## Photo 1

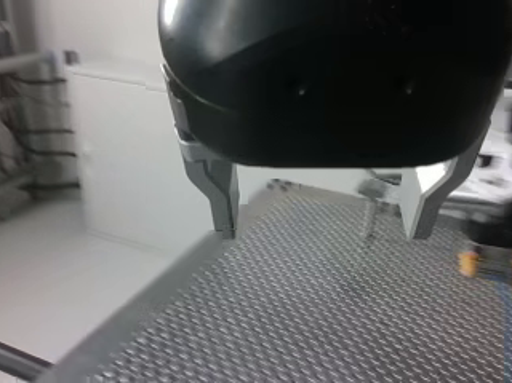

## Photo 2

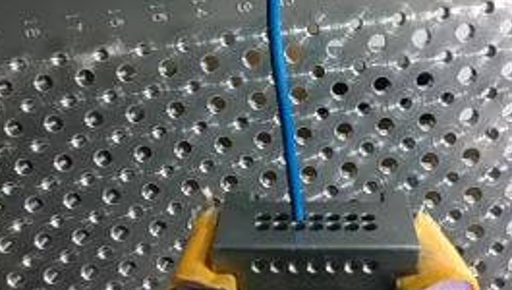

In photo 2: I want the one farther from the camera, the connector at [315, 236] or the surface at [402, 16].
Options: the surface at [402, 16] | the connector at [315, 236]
the surface at [402, 16]
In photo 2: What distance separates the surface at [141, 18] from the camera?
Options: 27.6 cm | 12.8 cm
27.6 cm
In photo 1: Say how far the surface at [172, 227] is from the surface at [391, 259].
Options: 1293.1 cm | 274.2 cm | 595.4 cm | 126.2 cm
126.2 cm
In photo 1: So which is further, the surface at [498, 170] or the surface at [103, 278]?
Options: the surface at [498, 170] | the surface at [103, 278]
the surface at [103, 278]
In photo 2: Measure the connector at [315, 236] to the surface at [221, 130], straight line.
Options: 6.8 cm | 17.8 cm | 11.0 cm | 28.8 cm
17.8 cm
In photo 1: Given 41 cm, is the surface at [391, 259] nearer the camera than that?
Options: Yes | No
No
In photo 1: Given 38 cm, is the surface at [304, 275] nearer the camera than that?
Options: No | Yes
No
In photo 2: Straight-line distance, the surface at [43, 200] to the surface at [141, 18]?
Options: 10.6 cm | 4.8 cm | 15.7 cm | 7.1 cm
10.6 cm
